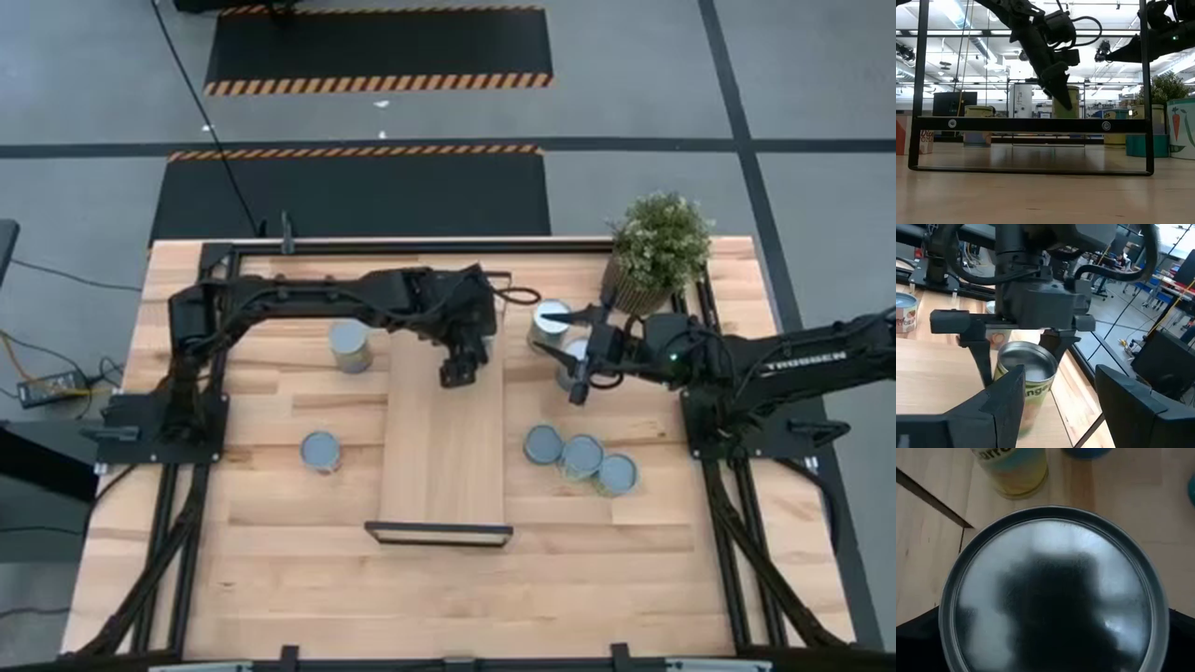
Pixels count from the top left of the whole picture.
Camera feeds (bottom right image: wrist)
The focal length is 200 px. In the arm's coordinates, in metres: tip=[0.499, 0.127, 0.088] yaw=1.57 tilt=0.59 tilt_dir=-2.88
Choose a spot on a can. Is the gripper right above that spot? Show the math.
Can: at (1053, 591)
Where the gripper would land: (1051, 597)
Gap right in the picture ≈ 0.005 m
Gap up in the picture ≈ -0.001 m
Picture right, in the arm's axes = (cos(yaw), sin(yaw)) = (cos(1.57), sin(1.57)) = (0.001, 1.000)
Picture up, in the arm's axes = (-sin(yaw), cos(yaw)) = (-1.000, 0.001)
Move = gap right * picture right + gap up * picture up = 0.005 * (0.001, 1.000) + (-0.001) * (-1.000, 0.001) = (0.001, 0.005) m
Target = tip + move = (0.499, 0.127) + (0.001, 0.005) = (0.500, 0.132) m
Length of the move = sqrt(0.001^2 + 0.005^2) = 0.005 m
Lined up (within 0.02 m)? 0.005 < 0.02, so yes
